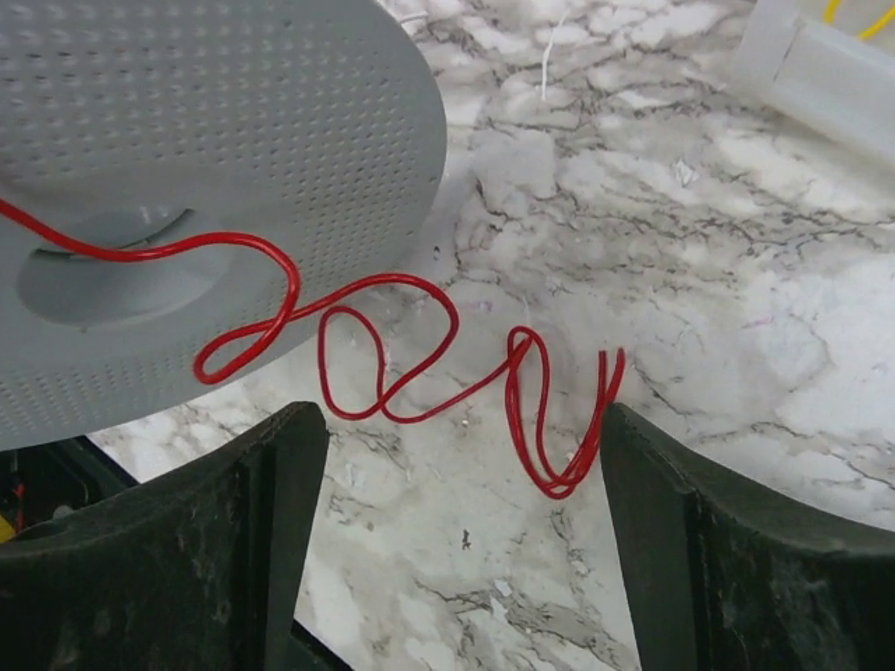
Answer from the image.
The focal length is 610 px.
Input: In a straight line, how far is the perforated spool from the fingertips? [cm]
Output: 8.5
